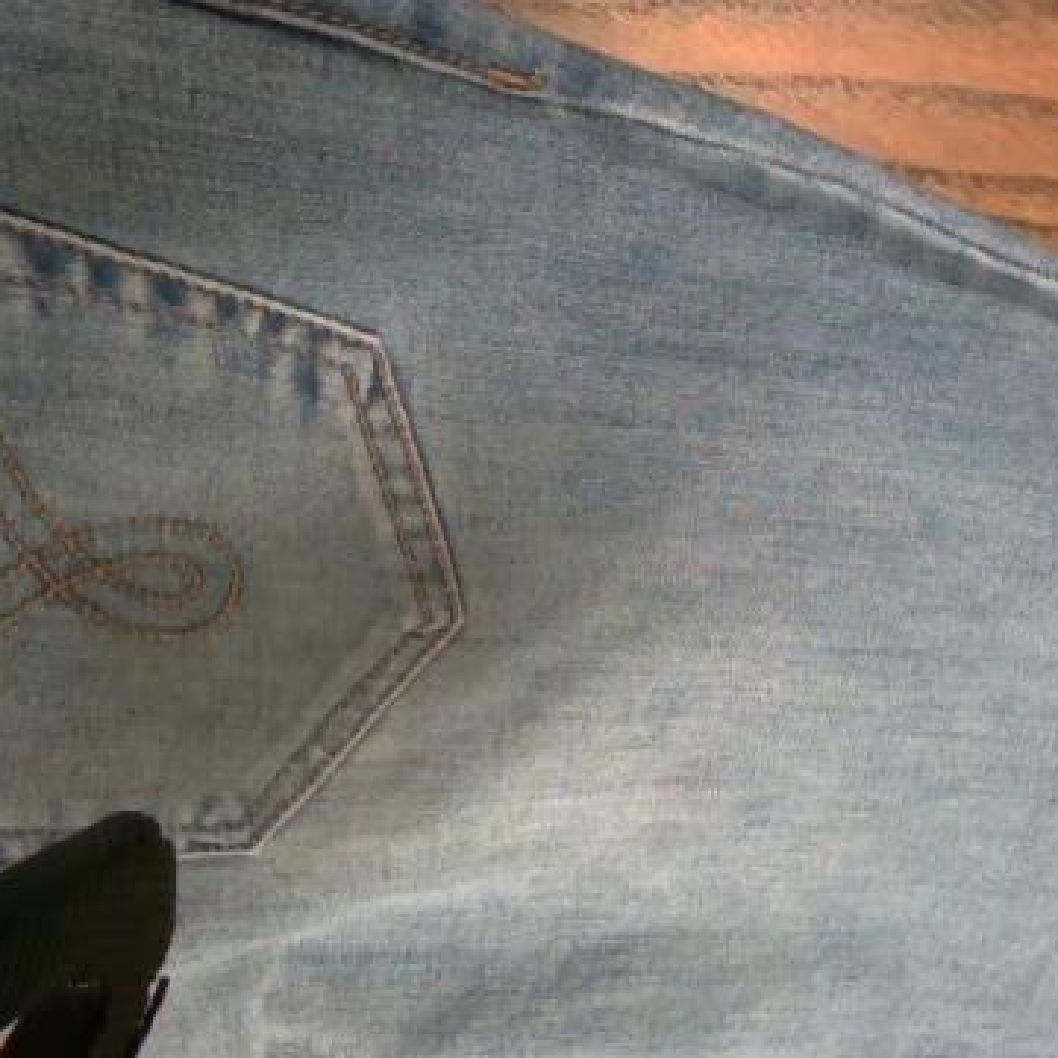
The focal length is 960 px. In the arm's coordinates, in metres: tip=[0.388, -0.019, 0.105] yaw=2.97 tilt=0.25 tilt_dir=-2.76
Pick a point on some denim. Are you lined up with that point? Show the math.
Denim: pixel (409, 471)
Going straight down, the gripper lands at: (511, 522)
Error right in the picture ≈ -0.020 m
Error up in the picture ≈ 0.012 m
Picture right, in the arm's axes = (cos(yaw), sin(yaw)) = (cos(2.97), sin(2.97)) = (-0.985, 0.171)
Picture up, in the arm's axes = (-sin(yaw), cos(yaw)) = (-0.171, -0.985)
Move = error right × picture right + error up × picture up = -0.020 × (-0.985, 0.171) + 0.012 × (-0.171, -0.985) = (0.018, -0.015) m
Target = tip + move = (0.388, -0.019) + (0.018, -0.015) = (0.406, -0.034) m
Length of the move = √(0.018² + (-0.015)²) = 0.023 m
Lined up (within 0.02 m)? 0.023 ≥ 0.02, so no
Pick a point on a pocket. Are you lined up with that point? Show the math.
Pocket: pixel (77, 589)
Going straight down, the gripper lands at: (511, 522)
Error right in the picture ≈ -0.086 m
Error up in the picture ≈ -0.010 m
Picture right, in the arm's axes = (cos(yaw), sin(yaw)) = (cos(2.97), sin(2.97)) = (-0.985, 0.171)
Picture up, in the arm's axes = (-sin(yaw), cos(yaw)) = (-0.171, -0.985)
Move = error right × picture right + error up × picture up = -0.086 × (-0.985, 0.171) + (-0.010) × (-0.171, -0.985) = (0.086, -0.005) m
Target = tip + move = (0.388, -0.019) + (0.086, -0.005) = (0.474, -0.024) m
Length of the move = √(0.086² + (-0.005)²) = 0.086 m
Lined up (within 0.02 m)? 0.086 ≥ 0.02, so no
